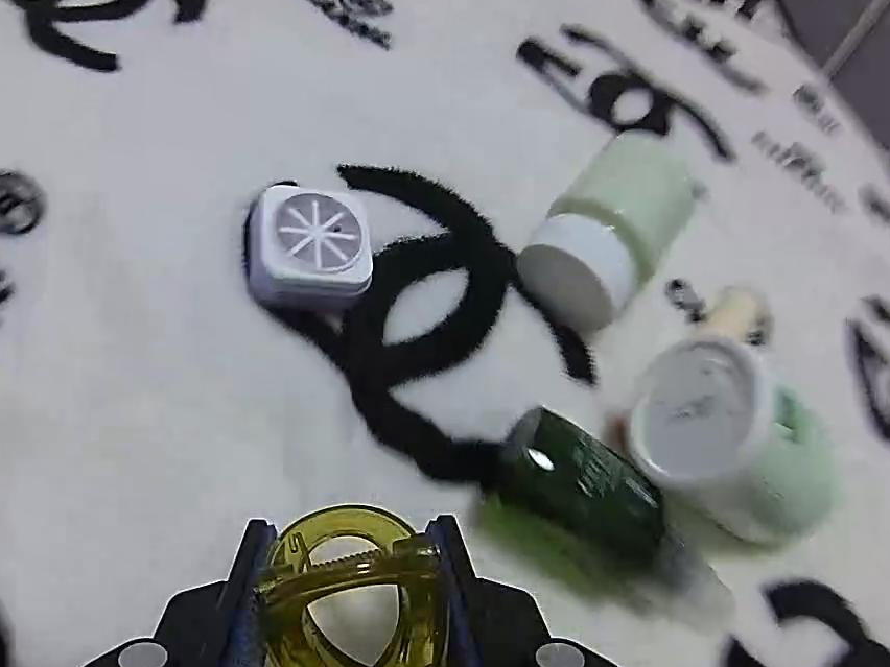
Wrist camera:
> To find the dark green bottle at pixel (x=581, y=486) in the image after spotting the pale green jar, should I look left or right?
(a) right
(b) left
(b)
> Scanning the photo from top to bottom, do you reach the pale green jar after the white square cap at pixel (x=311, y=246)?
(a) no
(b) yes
(b)
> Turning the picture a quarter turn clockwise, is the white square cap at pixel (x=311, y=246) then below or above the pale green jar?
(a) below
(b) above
(b)
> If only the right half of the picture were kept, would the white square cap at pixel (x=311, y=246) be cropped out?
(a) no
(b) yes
(b)
